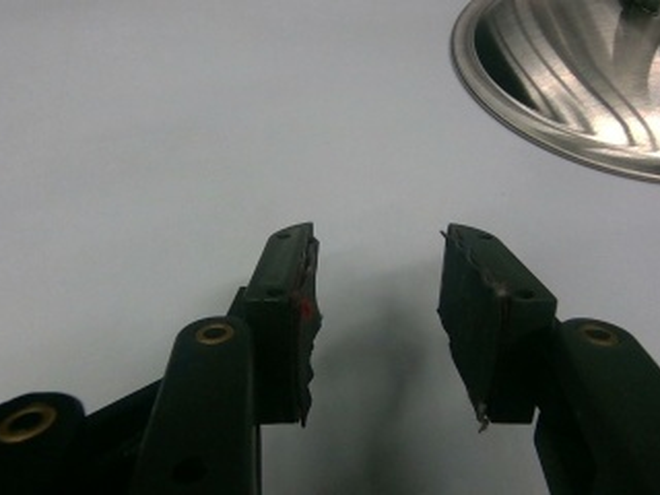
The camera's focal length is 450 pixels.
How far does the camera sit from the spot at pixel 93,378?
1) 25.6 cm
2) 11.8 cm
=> 2
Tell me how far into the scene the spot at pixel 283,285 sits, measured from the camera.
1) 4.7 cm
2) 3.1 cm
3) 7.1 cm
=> 3
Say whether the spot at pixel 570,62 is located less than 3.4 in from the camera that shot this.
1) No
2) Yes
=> 1
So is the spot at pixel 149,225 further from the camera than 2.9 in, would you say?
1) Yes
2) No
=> 1
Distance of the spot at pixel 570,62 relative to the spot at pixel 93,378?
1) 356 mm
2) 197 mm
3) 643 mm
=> 2
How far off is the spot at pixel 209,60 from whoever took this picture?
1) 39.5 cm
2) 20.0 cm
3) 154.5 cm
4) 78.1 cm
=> 2
